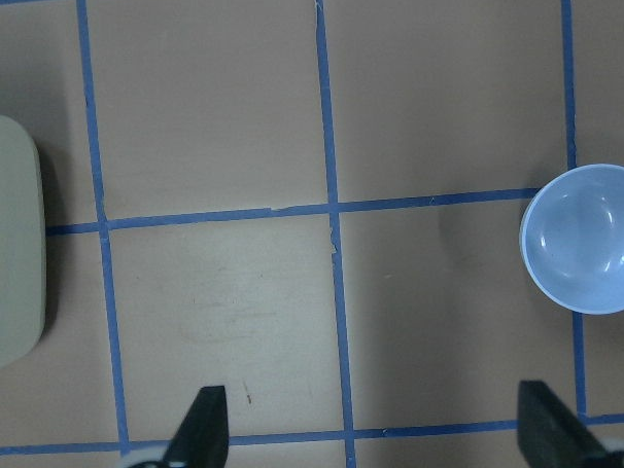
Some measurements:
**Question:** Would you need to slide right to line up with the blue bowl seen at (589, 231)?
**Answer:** Yes

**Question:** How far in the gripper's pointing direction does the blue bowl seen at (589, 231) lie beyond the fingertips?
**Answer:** 0.317 meters

